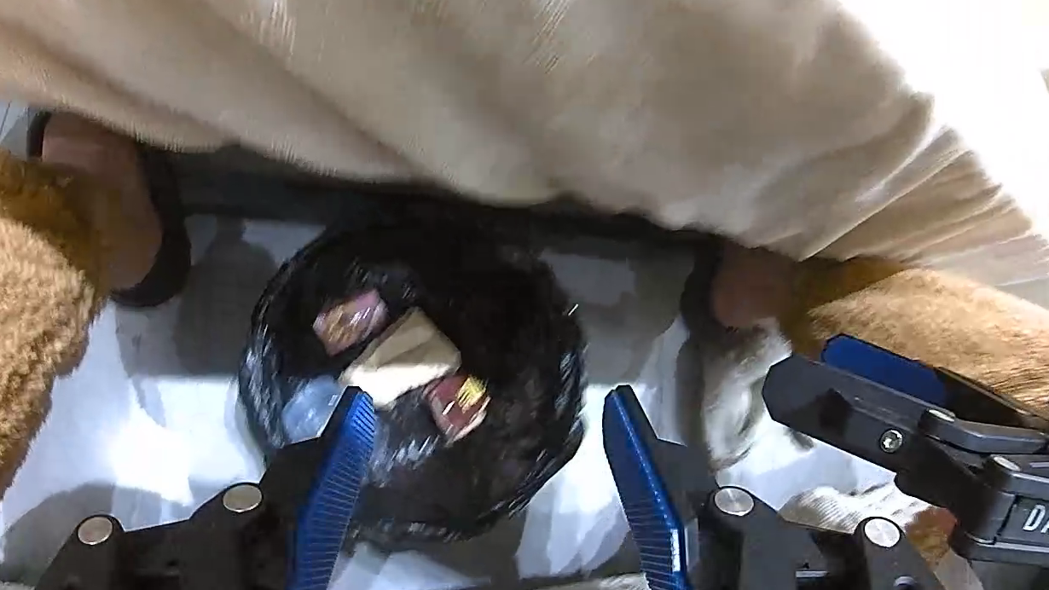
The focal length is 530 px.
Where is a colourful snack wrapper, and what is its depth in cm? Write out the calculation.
Position in the image: (354, 319)
Edges: (319, 337), (384, 305)
Span in the image = √((384 − 319)² + (337 − 305)²) = 72 px
True span ≈ 6.3 cm
Distance = focal length × true span / span in the image = 530 × 6.3 / 72 = 46.4 cm
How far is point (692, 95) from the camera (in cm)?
14.6
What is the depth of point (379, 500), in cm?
38.1
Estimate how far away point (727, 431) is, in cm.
59.8
